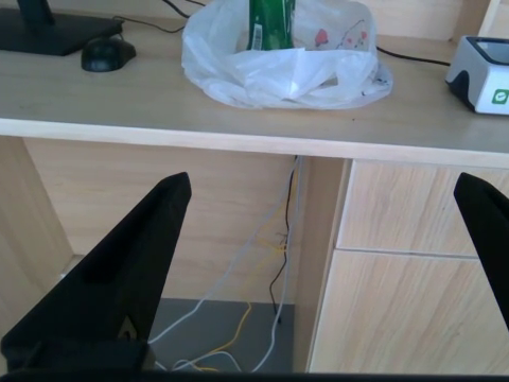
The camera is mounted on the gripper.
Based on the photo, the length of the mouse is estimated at seven centimetres.
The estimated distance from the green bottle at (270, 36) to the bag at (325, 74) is sixteen centimetres.
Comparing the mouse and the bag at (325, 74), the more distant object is the mouse.
